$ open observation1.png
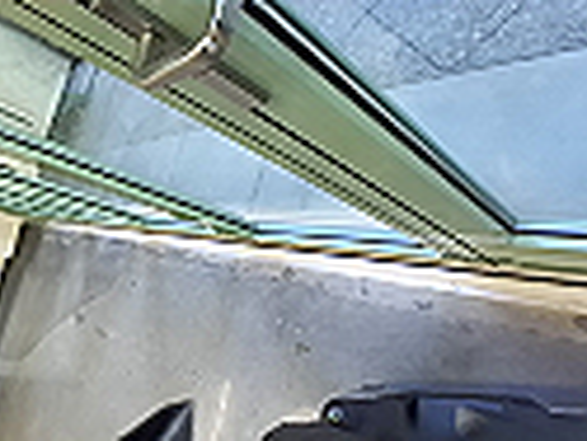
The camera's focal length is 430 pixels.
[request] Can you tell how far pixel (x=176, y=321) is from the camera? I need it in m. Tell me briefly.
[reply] Estimated at 2.04 m.
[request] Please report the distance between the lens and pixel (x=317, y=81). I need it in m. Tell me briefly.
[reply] About 0.44 m.
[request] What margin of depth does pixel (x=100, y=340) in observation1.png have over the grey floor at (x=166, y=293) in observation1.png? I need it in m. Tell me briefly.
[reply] That's about 0.33 m.
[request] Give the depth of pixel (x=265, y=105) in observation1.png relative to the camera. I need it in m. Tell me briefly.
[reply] Approximately 0.49 m.
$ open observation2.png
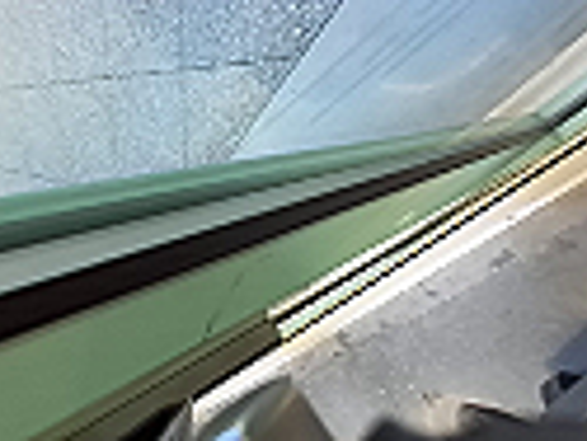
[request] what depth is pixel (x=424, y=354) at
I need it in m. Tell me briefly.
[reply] It's roughly 1.18 m from the lens.
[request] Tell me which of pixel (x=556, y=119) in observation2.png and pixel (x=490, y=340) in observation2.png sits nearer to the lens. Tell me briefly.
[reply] Pixel (x=556, y=119) in observation2.png, by the look of it.
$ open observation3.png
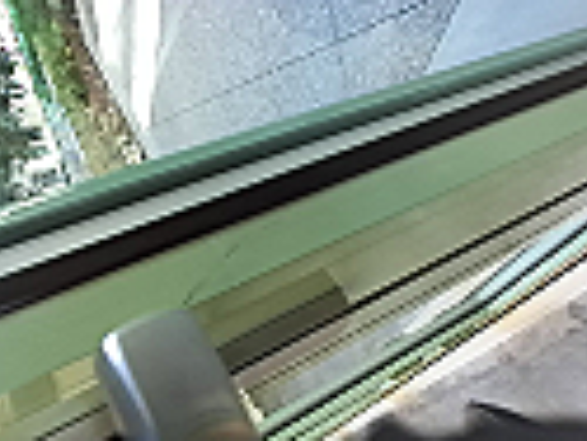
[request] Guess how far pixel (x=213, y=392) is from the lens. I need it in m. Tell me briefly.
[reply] 0.10 m or so.
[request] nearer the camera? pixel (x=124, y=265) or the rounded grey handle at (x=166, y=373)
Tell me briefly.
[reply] That would be the rounded grey handle at (x=166, y=373).
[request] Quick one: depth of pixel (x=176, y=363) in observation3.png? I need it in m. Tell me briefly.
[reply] Around 0.11 m.
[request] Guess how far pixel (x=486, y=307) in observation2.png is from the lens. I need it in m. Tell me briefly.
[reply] About 1.05 m from the camera.
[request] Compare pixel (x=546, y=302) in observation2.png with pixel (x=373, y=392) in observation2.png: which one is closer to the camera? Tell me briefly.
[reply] Pixel (x=546, y=302) in observation2.png, by the look of it.
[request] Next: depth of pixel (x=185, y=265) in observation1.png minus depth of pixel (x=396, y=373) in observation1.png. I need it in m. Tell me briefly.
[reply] Estimated 0.91 m.
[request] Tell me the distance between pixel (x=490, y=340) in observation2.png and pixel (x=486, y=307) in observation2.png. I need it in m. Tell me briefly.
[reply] It comes to 0.08 m.
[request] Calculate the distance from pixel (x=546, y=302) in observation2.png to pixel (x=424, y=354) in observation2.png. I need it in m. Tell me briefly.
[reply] Roughly 0.35 m in a straight line.
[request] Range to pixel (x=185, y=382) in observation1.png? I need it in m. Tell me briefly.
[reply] Around 1.85 m.
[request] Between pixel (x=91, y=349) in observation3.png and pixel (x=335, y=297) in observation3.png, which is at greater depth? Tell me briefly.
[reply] Probably pixel (x=335, y=297) in observation3.png.
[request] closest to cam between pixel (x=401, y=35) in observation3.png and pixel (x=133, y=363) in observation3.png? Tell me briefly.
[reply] It's pixel (x=133, y=363) in observation3.png.
